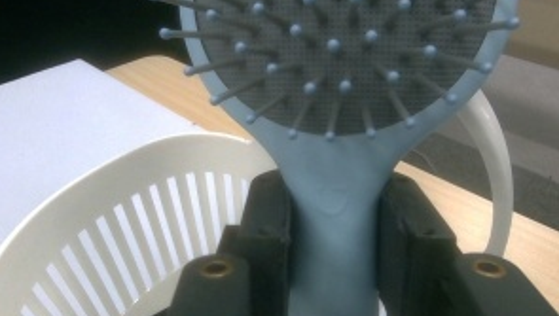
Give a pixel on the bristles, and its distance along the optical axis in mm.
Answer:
[338, 46], 83 mm

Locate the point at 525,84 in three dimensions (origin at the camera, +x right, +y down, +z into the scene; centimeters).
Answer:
(114.6, -34.3, 188.4)

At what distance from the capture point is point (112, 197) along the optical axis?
0.159m

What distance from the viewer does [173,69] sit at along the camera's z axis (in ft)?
1.618

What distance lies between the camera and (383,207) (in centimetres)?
8.9

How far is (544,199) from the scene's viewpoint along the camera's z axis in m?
1.290

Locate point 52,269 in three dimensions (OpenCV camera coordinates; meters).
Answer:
(-0.077, 0.038, 0.141)

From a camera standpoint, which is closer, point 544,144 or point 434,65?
point 434,65

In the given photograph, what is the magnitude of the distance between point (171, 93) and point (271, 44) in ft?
1.242

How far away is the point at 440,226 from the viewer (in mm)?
77

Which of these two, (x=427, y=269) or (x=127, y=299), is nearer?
(x=427, y=269)

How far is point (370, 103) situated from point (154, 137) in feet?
0.986

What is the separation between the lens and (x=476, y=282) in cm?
6.5

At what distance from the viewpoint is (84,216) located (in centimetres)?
15.1

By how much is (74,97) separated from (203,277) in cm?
39.5

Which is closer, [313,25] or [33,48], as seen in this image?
[313,25]

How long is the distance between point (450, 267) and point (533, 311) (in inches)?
0.61

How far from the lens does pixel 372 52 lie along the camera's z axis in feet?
0.272
